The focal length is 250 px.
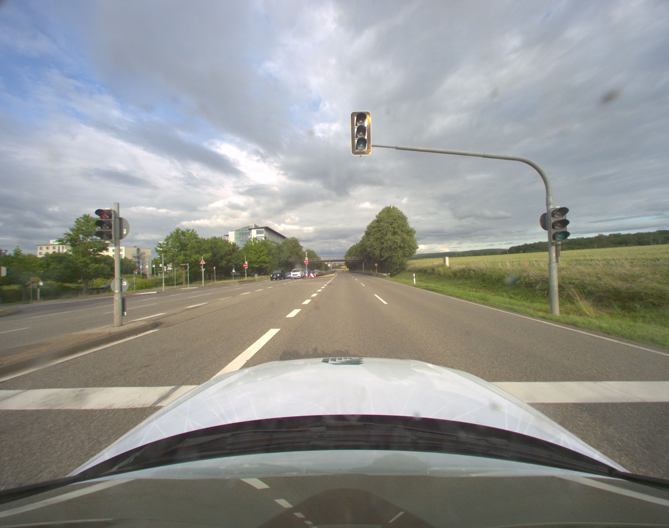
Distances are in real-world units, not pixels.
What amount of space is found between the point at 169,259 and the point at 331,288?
39.0m

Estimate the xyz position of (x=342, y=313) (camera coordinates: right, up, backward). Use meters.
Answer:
(0.12, -1.72, -8.60)

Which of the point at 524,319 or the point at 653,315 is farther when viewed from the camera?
the point at 653,315

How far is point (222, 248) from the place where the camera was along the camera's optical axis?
55.7 metres

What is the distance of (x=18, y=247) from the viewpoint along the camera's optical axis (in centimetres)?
3964

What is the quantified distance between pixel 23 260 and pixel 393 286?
60.5 m

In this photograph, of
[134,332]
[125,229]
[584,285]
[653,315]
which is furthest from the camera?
[584,285]

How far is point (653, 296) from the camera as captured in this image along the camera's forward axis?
8.10 meters

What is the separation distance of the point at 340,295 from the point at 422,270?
903 inches

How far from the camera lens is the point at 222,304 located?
39.0 feet

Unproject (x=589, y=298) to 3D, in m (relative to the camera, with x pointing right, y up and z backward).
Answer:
(10.01, -1.41, -10.03)

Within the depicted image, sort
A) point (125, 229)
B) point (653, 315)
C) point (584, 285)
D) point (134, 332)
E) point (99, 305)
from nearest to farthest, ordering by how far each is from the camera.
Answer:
point (134, 332) < point (125, 229) < point (653, 315) < point (584, 285) < point (99, 305)

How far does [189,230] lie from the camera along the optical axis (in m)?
50.7

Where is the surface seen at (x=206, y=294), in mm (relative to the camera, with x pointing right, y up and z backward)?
(-10484, -2470, -19801)

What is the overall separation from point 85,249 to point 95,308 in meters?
37.8

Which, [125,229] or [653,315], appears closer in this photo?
[125,229]

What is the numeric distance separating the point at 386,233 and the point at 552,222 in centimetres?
3765

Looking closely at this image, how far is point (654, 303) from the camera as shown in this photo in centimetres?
799

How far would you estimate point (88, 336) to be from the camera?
18.8 feet

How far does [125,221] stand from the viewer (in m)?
6.76

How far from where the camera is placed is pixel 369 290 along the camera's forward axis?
699 inches

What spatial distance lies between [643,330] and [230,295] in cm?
1822

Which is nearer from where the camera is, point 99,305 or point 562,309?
point 562,309
